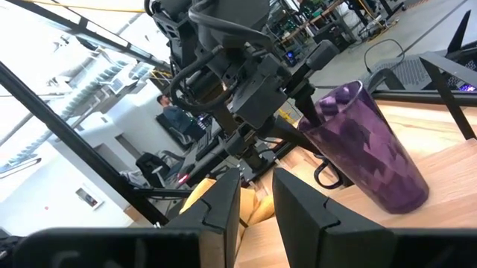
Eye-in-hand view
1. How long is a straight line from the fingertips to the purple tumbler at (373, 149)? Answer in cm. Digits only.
21.6
